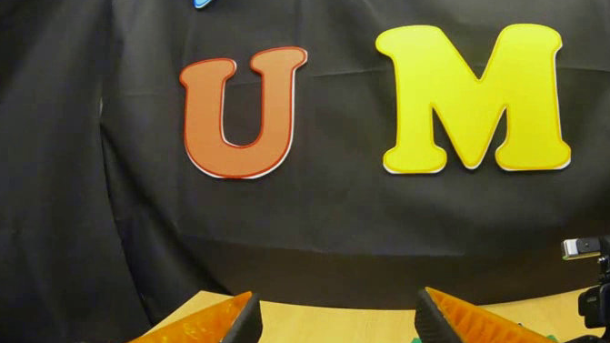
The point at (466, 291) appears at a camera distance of 46 cm.
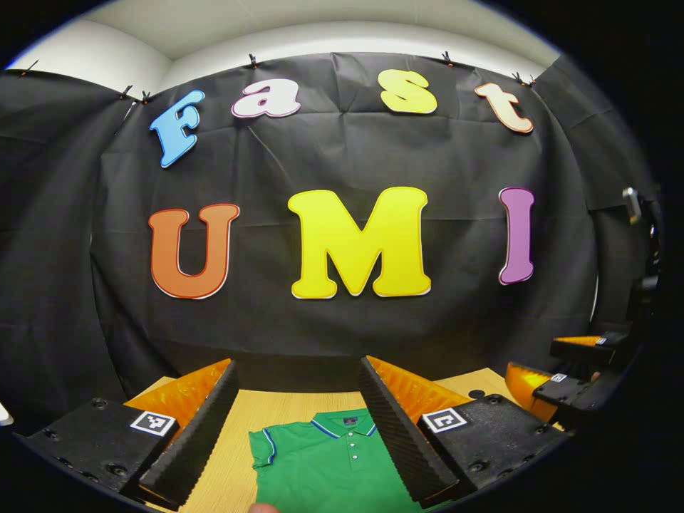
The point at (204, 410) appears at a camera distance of 7 cm.
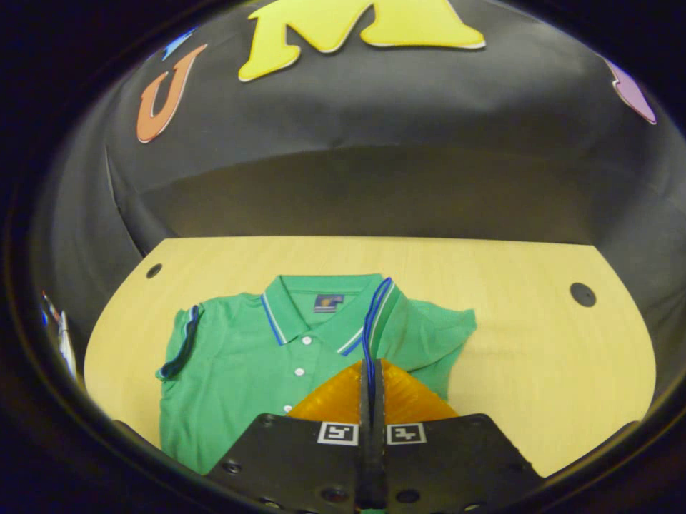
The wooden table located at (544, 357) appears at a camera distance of 15 cm.
